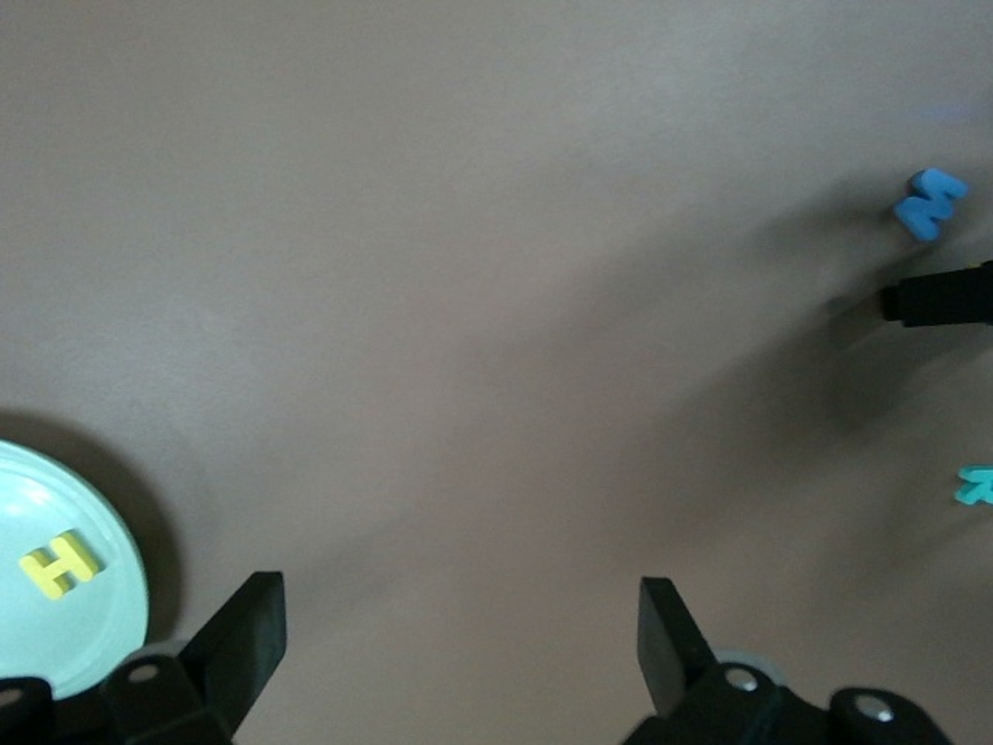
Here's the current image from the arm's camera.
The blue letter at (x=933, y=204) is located 38.3 cm from the end effector's fingertips.
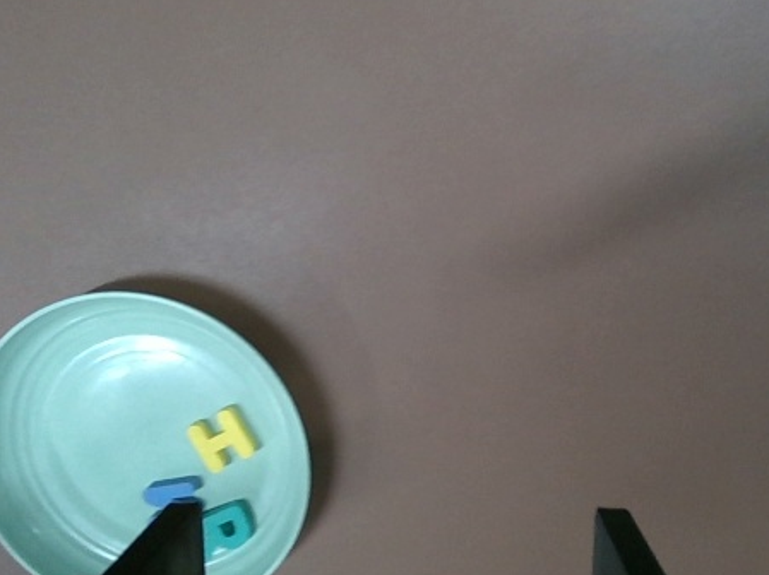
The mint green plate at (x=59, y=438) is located 32.2 cm from the end effector's fingertips.
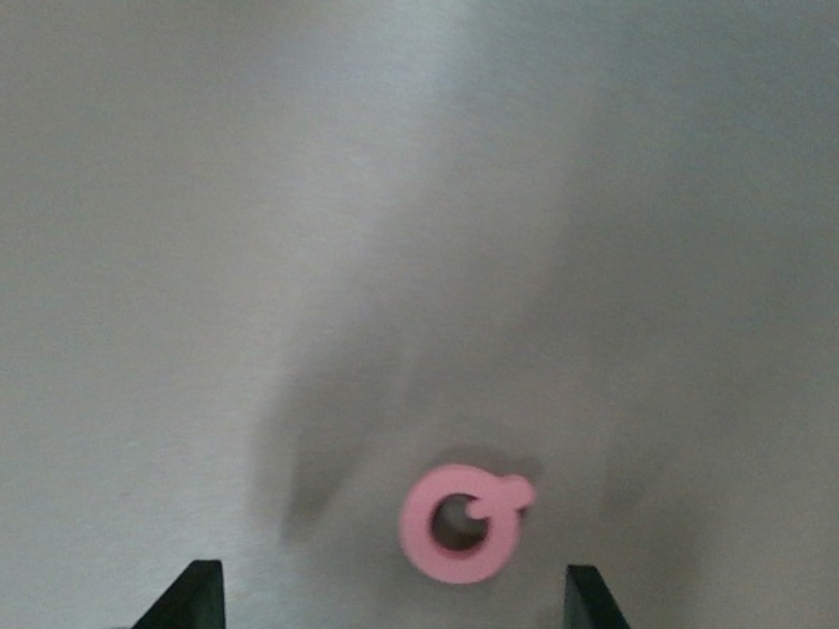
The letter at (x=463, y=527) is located 2.7 cm from the end effector's fingertips.
